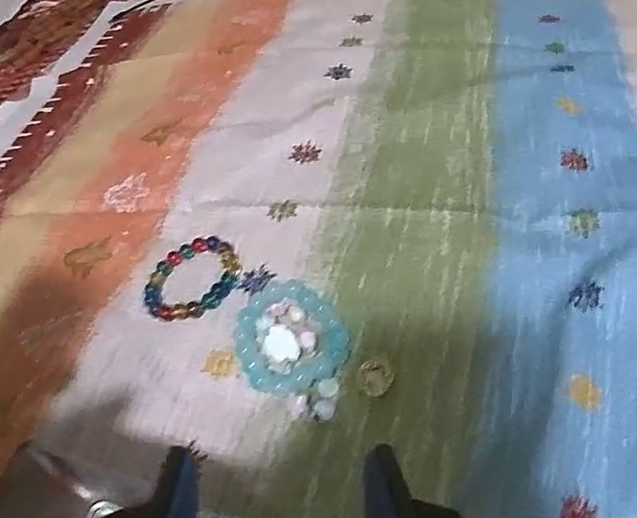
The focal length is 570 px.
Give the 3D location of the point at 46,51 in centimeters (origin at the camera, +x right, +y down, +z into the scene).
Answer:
(-37.4, -30.3, 69.2)

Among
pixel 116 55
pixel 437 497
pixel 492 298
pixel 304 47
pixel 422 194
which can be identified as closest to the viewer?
pixel 437 497

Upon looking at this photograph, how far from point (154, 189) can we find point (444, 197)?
21.4cm

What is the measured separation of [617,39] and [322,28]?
292 mm

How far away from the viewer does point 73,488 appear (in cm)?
22.9

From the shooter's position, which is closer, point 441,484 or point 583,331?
point 441,484

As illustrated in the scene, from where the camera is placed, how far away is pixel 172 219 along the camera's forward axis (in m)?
0.39

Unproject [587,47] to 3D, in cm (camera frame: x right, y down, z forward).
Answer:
(24.5, -19.8, 44.8)

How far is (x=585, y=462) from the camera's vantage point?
219mm

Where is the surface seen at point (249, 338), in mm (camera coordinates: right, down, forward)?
(-38, 43, 306)

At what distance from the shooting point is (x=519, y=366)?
0.26m

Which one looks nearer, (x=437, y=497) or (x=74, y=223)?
(x=437, y=497)

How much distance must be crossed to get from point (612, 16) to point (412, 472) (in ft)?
1.63

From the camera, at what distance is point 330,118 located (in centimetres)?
43.5

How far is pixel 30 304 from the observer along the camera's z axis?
359 mm

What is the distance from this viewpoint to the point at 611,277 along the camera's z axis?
0.28 metres

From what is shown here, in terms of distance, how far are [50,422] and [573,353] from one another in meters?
0.29

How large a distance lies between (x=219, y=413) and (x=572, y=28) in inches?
18.38

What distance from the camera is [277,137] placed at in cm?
42.8

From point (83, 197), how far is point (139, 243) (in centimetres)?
9.6

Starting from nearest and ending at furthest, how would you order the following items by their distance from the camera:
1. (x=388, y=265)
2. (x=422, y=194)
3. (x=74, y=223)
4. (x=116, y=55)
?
(x=388, y=265), (x=422, y=194), (x=74, y=223), (x=116, y=55)

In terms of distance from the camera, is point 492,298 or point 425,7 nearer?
point 492,298

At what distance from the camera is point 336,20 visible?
1.813ft
